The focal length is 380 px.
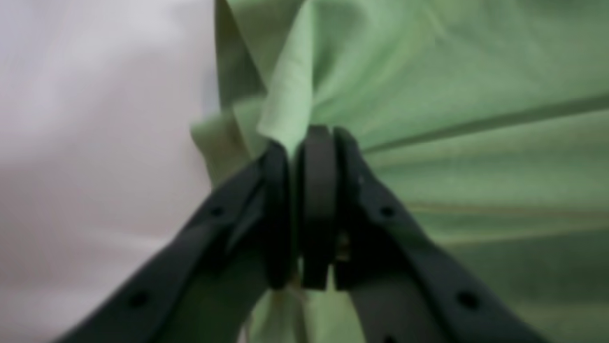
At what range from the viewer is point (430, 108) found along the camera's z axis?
0.541 feet

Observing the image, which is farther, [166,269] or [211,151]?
[211,151]

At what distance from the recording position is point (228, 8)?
0.193 metres

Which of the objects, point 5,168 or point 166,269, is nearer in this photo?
point 166,269

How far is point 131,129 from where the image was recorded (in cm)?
21.4

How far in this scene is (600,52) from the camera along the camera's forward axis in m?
0.154

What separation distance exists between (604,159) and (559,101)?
0.030 m

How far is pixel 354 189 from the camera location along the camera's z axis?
0.306 ft

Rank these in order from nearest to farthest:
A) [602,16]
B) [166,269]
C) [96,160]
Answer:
1. [166,269]
2. [602,16]
3. [96,160]

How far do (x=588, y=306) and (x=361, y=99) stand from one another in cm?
13.2

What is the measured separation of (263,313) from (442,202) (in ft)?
0.349

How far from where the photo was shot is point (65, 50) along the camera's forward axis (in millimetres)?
220

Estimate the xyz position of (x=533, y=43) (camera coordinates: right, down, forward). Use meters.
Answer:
(0.097, -0.054, 0.159)

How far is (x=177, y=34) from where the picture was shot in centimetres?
20.2

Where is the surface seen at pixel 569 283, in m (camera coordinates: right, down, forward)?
(0.114, 0.048, 0.161)

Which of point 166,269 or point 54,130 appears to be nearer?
point 166,269

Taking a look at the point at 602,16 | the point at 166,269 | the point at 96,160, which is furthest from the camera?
the point at 96,160

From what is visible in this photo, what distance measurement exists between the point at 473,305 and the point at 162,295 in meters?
0.051

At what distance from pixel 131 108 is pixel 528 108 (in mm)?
199

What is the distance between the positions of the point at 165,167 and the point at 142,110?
34mm

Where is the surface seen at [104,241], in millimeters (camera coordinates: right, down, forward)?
(-119, 42, 225)

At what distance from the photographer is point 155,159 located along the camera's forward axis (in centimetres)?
21.2

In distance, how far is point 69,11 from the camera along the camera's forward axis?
0.217 meters
